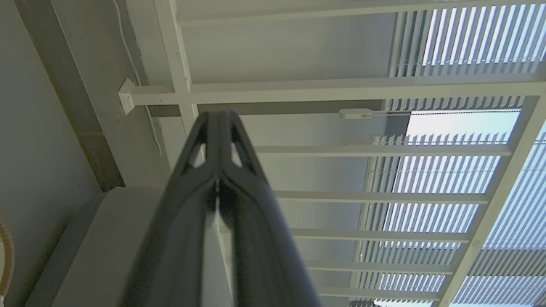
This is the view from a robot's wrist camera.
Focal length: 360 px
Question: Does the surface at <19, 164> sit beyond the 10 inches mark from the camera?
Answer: yes

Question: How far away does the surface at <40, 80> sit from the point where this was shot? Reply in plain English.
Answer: Roughly 24.4 inches from the viewpoint.

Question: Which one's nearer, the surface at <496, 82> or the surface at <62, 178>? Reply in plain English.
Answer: Looks like the surface at <62, 178>.

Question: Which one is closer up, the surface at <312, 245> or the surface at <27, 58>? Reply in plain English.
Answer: The surface at <27, 58> is nearer the lens.

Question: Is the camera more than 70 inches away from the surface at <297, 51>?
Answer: no

